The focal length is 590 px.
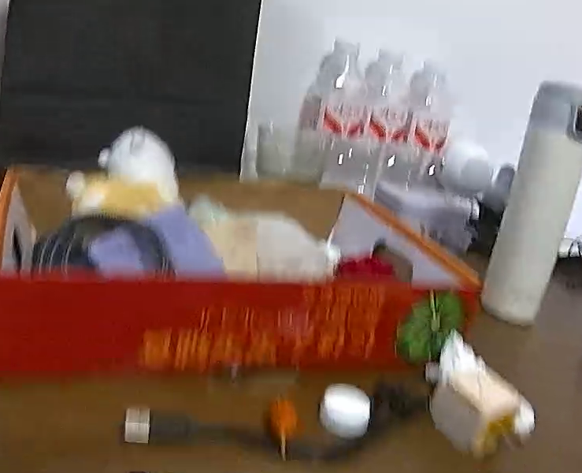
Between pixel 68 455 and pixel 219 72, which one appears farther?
pixel 219 72

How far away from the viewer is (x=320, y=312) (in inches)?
14.11

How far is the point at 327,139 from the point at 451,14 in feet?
0.880

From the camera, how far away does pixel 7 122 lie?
0.536 metres

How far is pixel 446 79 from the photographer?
772 millimetres

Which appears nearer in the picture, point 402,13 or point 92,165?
point 92,165

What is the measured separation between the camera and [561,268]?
2.530 feet

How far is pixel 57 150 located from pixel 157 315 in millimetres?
323

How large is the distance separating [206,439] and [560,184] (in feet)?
1.304

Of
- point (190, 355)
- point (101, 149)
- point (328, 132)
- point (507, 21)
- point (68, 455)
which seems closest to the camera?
point (68, 455)

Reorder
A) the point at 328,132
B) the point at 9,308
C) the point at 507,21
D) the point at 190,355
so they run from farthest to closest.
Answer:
the point at 507,21, the point at 328,132, the point at 190,355, the point at 9,308

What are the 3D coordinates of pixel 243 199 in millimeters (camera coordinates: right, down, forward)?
(-44, -35, 556)

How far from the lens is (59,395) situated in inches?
11.93

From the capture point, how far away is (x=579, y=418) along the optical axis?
39.8 cm

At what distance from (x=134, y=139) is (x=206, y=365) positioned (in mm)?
217

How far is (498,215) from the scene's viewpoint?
2.772ft

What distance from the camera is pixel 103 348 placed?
12.38 inches

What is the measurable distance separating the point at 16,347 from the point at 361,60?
591 millimetres

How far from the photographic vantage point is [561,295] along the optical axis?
26.01 inches

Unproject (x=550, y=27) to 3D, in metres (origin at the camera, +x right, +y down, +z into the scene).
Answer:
(0.408, -0.337, 0.819)

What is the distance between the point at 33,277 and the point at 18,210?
187mm

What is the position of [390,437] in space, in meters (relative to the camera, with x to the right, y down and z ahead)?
(0.061, 0.116, 0.331)

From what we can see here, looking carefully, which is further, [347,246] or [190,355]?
[347,246]
